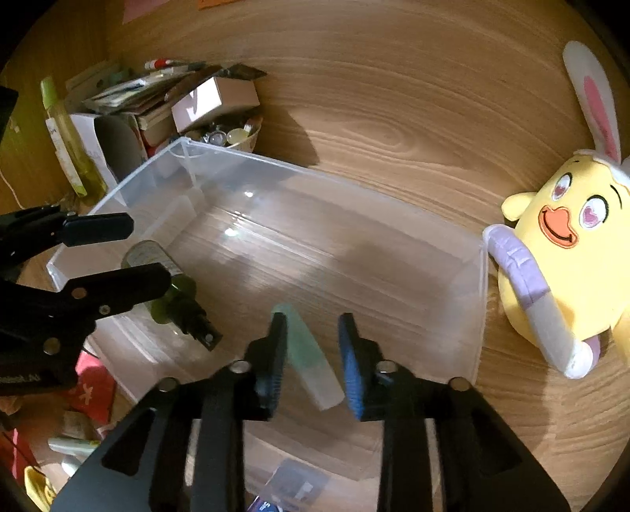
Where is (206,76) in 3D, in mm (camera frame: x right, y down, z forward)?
(-106, -189, 177)

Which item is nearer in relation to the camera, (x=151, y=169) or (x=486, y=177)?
(x=151, y=169)

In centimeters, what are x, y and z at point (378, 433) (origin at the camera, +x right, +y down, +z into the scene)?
(4.4, 11.1, 12.4)

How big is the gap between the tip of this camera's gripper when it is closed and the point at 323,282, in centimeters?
6.5

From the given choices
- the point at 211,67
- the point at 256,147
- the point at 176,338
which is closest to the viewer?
the point at 176,338

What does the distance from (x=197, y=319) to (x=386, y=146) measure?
238 millimetres

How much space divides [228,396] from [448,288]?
16.5 cm

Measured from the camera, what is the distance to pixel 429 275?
164 mm

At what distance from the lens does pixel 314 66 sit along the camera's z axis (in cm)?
18.8

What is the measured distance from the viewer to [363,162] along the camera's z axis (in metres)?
0.256

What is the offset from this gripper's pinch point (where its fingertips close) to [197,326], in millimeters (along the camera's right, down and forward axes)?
(-69, 3, 3)

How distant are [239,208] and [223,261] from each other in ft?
0.170

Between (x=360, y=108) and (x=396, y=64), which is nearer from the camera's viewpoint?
(x=396, y=64)

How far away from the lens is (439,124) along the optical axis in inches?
7.30

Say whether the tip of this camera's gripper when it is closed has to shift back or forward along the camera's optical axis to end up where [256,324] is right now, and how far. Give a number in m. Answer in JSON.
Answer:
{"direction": "forward", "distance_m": 0.040}

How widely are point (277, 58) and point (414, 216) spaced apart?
220 mm

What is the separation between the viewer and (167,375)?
0.461ft

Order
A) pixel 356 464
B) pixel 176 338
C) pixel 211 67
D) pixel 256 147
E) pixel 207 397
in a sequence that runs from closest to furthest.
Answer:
pixel 207 397
pixel 356 464
pixel 176 338
pixel 211 67
pixel 256 147

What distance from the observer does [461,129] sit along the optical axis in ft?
0.581

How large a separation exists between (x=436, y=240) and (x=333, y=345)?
9.9 centimetres

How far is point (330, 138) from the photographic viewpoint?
249mm

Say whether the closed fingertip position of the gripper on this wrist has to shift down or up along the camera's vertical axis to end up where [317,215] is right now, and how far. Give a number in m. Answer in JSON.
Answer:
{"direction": "up", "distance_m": 0.070}

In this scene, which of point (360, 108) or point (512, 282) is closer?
point (512, 282)

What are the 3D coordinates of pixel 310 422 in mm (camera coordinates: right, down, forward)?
(0, 101, 130)

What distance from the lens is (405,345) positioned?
160mm

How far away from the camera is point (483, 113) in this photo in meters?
0.152

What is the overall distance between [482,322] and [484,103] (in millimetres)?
198
